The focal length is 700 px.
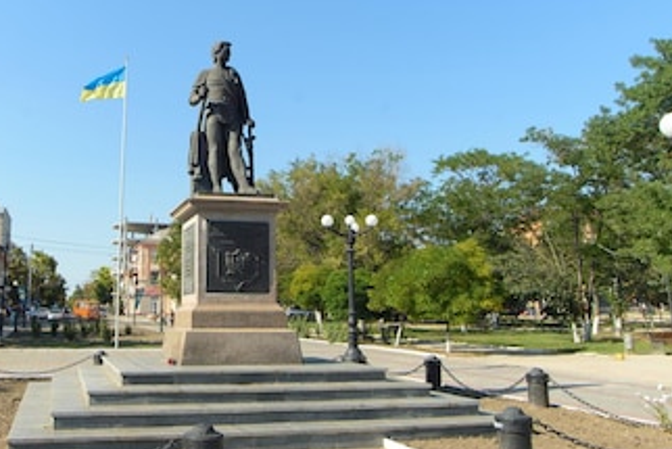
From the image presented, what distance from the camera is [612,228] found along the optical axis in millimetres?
41917

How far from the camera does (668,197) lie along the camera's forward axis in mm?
28523

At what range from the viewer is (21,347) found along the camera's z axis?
29454 mm

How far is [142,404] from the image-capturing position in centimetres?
937

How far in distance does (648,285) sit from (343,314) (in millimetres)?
21332

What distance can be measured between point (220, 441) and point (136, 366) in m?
4.57

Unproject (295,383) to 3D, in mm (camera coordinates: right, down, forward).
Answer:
(-662, 2383, 10710)

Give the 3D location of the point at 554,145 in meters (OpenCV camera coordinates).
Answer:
(12.86, -4.88, 44.59)

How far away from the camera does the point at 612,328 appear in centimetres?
5370

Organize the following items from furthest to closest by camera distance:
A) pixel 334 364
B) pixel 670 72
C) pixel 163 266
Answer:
pixel 163 266 > pixel 670 72 > pixel 334 364

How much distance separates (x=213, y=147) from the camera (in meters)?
12.3

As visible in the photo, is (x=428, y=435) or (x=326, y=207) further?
(x=326, y=207)

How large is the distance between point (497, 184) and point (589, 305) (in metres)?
9.47

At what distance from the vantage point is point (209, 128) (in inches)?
487

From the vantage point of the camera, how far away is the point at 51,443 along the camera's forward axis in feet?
26.1

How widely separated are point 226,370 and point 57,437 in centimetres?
285

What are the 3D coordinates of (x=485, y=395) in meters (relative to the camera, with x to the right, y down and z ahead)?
(2.97, 3.51, 15.33)

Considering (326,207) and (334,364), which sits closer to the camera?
(334,364)

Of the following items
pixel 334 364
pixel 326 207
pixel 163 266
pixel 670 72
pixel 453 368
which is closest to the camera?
pixel 334 364

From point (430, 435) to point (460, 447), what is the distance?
1.93ft

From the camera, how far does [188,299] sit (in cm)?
1161

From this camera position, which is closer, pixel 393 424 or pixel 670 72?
pixel 393 424

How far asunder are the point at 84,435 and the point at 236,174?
5527 millimetres
